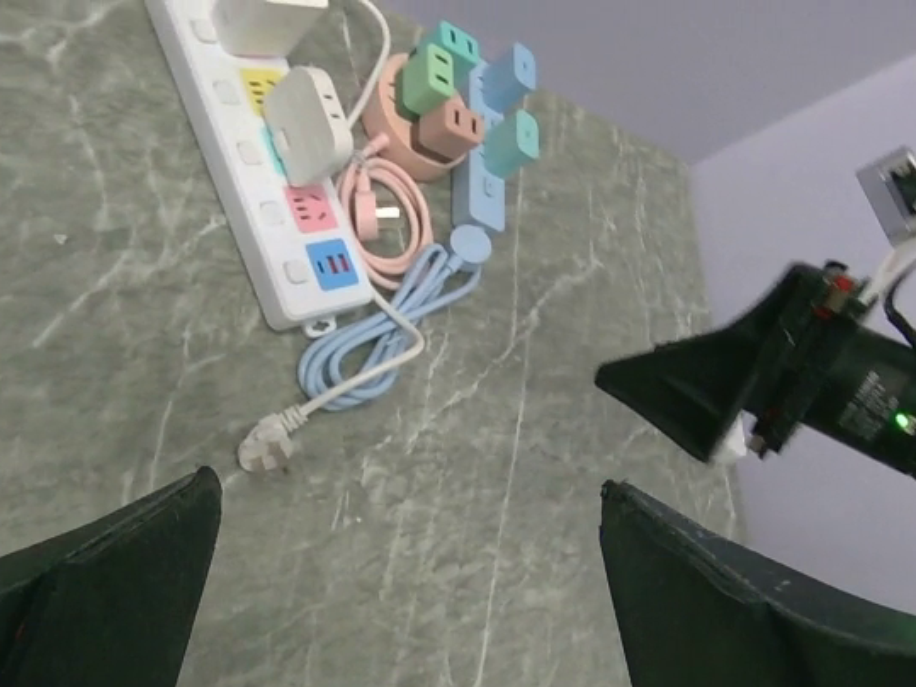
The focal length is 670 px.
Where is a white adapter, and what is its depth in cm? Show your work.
Location: (303, 109)
Endpoints: (288, 74), (327, 175)
Span in the image = √((327 − 288)² + (175 − 74)²) = 108 px
Real span ≈ 6.8 cm
Depth = focal length × real span / span in the image = 670 × 6.8 / 108 = 42.2 cm
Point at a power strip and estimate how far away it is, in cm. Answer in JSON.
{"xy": [294, 238], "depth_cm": 44.7}
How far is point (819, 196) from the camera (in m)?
0.815
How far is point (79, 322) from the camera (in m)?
0.378
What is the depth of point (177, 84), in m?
0.443
